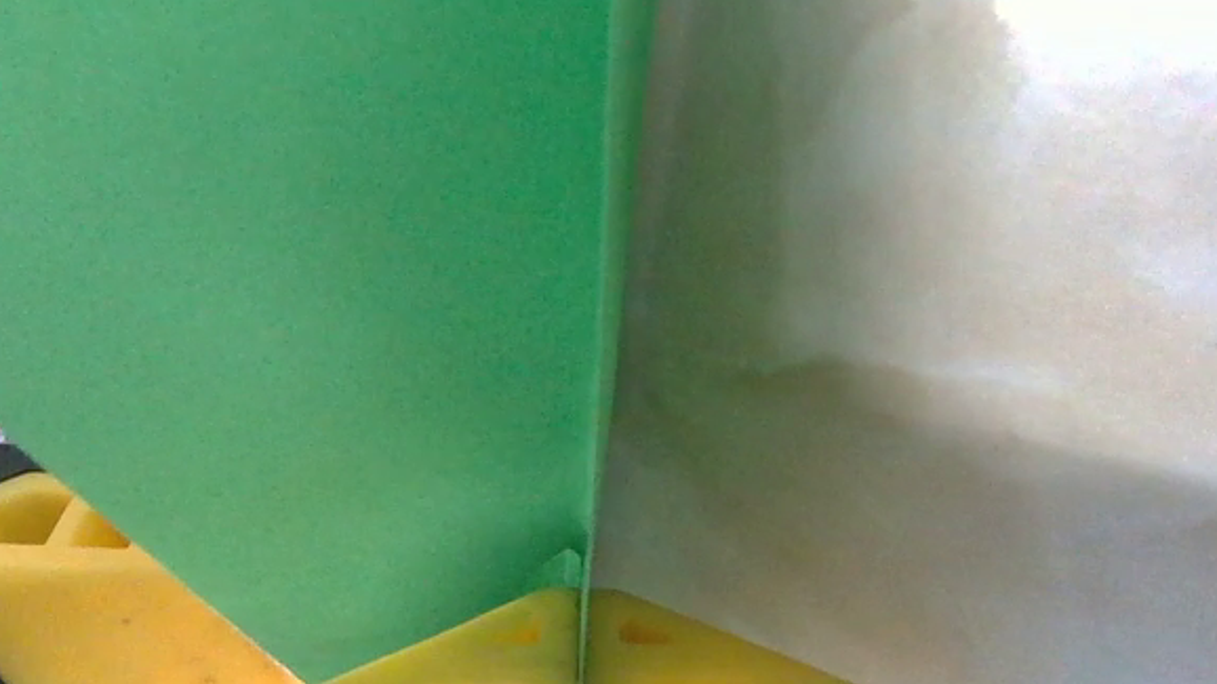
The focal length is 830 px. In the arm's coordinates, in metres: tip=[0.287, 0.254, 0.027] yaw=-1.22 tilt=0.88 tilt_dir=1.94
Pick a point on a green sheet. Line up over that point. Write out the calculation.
Green sheet: at (262, 184)
Where the gripper would land: (679, 566)
Error right in the picture ≈ -0.027 m
Error up in the picture ≈ 0.049 m
Picture right, in the arm's axes = (cos(yaw), sin(yaw)) = (cos(-1.22), sin(-1.22)) = (0.344, -0.939)
Picture up, in the arm's axes = (-sin(yaw), cos(yaw)) = (0.939, 0.344)
Move = error right × picture right + error up × picture up = -0.027 × (0.344, -0.939) + 0.049 × (0.939, 0.344) = (0.037, 0.042) m
New position = tip + move = (0.287, 0.254) + (0.037, 0.042) = (0.324, 0.296) m
Length of the move = √(0.037² + 0.042²) = 0.056 m
Lined up to begin with (within 0.02 m)? 0.056 ≥ 0.02, so no
